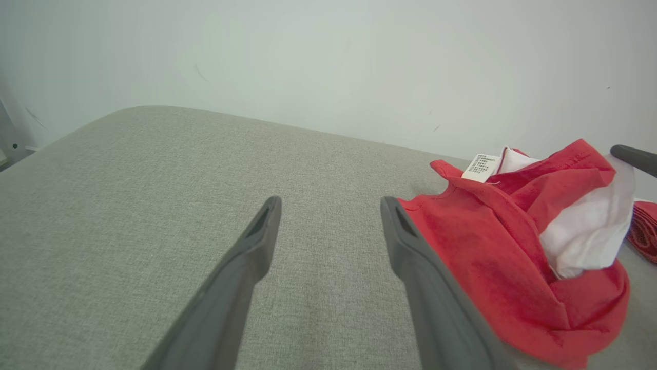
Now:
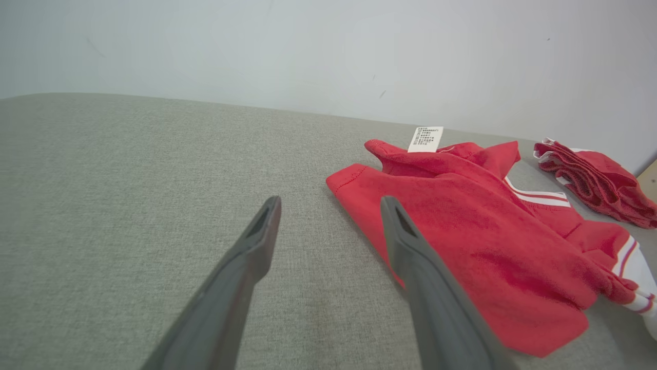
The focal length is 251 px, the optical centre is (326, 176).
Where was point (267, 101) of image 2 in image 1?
[330, 127]
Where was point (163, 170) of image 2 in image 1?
[267, 178]
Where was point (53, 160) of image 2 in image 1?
[186, 161]
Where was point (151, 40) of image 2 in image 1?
[244, 70]
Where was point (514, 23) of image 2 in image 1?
[574, 70]
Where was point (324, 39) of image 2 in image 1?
[388, 77]
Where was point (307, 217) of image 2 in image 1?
[381, 229]
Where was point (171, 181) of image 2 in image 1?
[273, 187]
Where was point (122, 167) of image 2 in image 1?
[236, 172]
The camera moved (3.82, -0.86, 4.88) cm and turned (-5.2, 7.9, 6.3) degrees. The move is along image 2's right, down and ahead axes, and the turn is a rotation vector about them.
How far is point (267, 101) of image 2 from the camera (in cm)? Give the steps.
In image 1: (330, 127)
Lens distortion: small
With the camera's turn undone = (330, 127) rotated by (5.2, -7.9, -6.3) degrees = (288, 104)
Parallax in x = 288 − 267 = 21 px
Pixels from centre = 288 − 326 = -38 px
Depth = (focal length × move right − pixels from centre × move ahead) / parallax = (251 × 3.82 − (-38) × 4.88) / 21 = (958.82 − (-185.44)) / 21 = 1144.26 / 21 = 54.5 cm
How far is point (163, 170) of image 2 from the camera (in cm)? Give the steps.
In image 1: (267, 178)
Lens distortion: small
With the camera's turn undone = (267, 178) rotated by (5.2, -7.9, -6.3) degrees = (228, 164)
Parallax in x = 228 − 163 = 65 px
Pixels from centre = 228 − 326 = -98 px
Depth = (focal length × move right − pixels from centre × move ahead) / parallax = (251 × 3.82 − (-98) × 4.88) / 65 = (958.82 − (-478.24)) / 65 = 1437.06 / 65 = 22.1 cm
